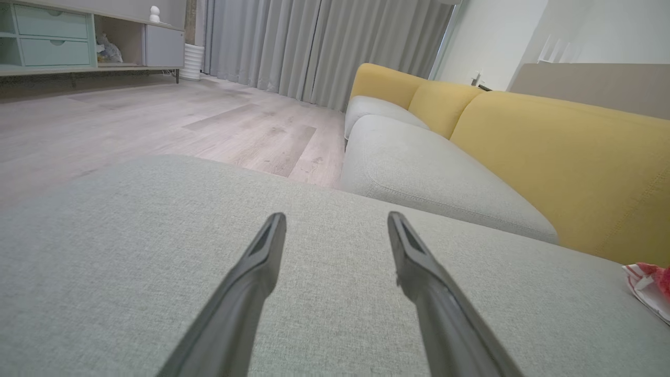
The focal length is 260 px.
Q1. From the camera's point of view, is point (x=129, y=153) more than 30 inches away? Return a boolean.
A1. True

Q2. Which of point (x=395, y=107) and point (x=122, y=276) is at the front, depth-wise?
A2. Pretty sure it's point (x=122, y=276).

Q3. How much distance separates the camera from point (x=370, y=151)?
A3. Somewhere near 31.7 inches.

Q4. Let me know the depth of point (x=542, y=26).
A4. Estimated at 57.4 inches.

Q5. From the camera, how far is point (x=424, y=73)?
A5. 129.6 inches from the camera.

